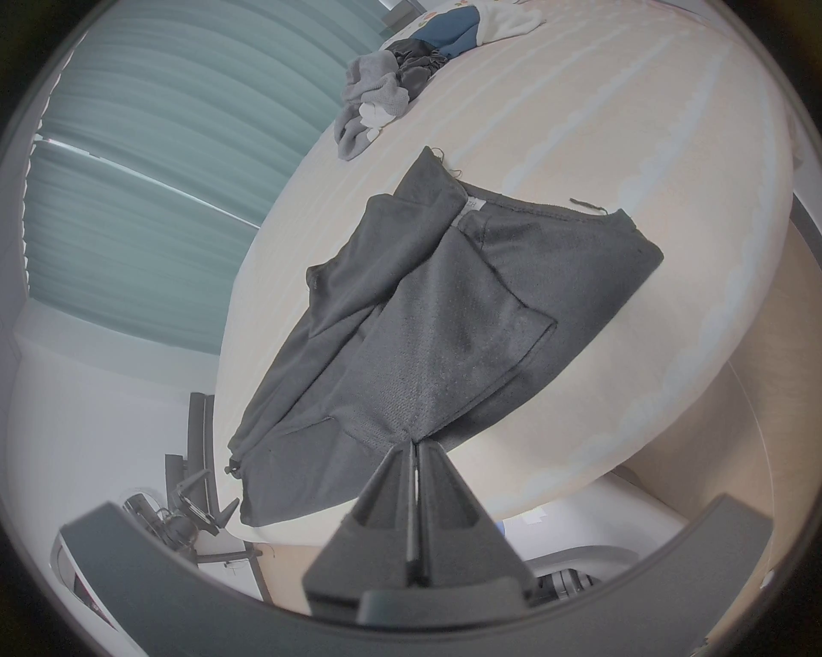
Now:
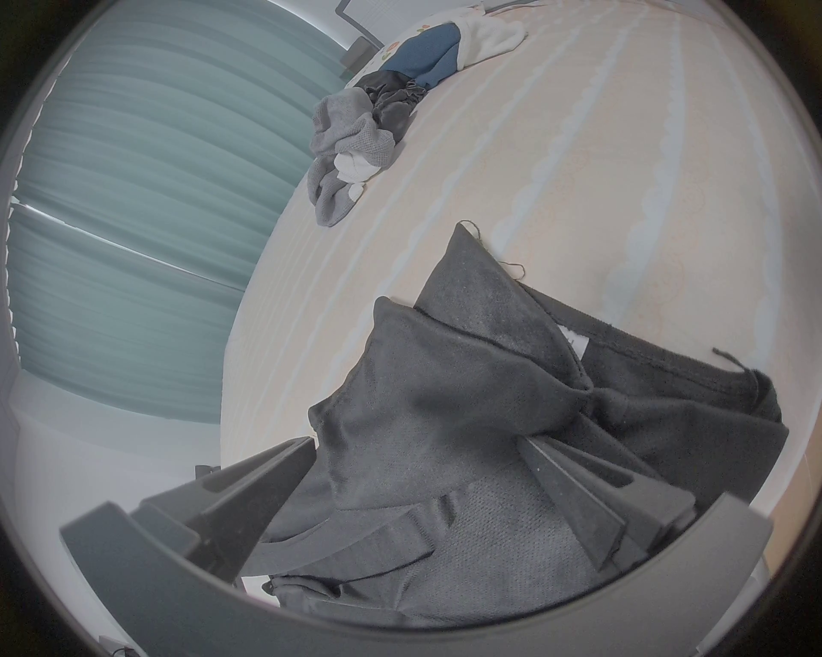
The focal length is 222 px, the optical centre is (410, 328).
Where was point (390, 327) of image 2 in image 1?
[373, 208]
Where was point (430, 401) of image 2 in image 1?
[386, 243]
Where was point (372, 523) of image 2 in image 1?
[332, 342]
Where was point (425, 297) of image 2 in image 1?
[398, 188]
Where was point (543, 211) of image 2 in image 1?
[484, 141]
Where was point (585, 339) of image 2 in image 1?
[483, 201]
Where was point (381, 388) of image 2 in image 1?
[360, 246]
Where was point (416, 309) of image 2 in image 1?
[391, 195]
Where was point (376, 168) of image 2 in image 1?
[392, 117]
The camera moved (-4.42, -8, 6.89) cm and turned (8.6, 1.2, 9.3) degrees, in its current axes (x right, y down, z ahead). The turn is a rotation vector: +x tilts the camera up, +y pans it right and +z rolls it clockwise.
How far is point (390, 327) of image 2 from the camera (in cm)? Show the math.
In image 1: (373, 208)
Lens distortion: too large to triangulate
Depth ≈ 15.2 cm
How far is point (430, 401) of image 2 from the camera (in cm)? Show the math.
In image 1: (386, 243)
Lens distortion: small
Without the rotation = (386, 243) rotated by (-8.6, -1.2, -9.3) degrees = (372, 284)
Disparity in y = 284 - 401 = -117 px
Pixels from centre = 284 - 328 = -44 px
Depth = (focal length · move down - pixels from centre · move ahead) / disparity = (222 · (-8) - (-44) · 6.89) / (-117) = (-1776 - (-303.16)) / (-117) = -1472.84 / (-117) = 12.6 cm
